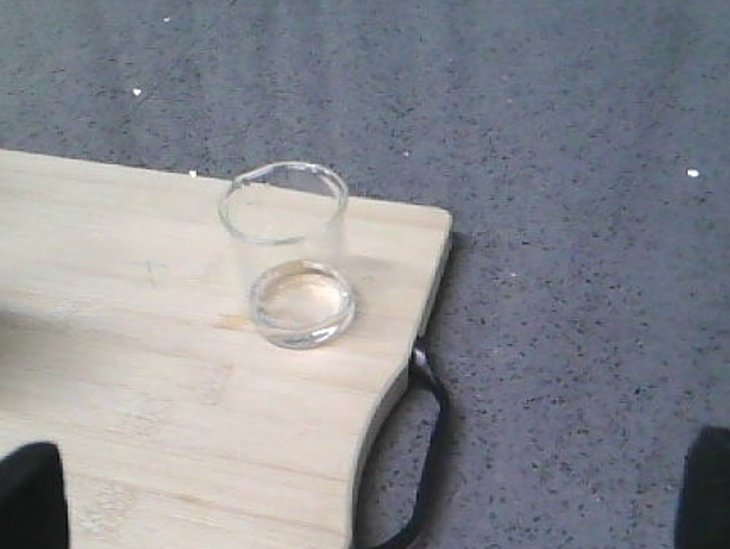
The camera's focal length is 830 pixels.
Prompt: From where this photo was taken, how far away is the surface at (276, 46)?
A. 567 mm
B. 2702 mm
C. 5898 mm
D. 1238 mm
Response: A

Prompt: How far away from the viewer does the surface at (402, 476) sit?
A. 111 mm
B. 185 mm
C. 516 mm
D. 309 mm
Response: D

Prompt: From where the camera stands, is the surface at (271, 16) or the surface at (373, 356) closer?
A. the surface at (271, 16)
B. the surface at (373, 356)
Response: B

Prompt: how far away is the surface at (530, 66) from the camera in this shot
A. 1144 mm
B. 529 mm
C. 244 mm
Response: B

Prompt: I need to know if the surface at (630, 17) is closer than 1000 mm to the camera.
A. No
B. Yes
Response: B

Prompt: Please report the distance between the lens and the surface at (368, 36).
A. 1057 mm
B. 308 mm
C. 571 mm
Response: C

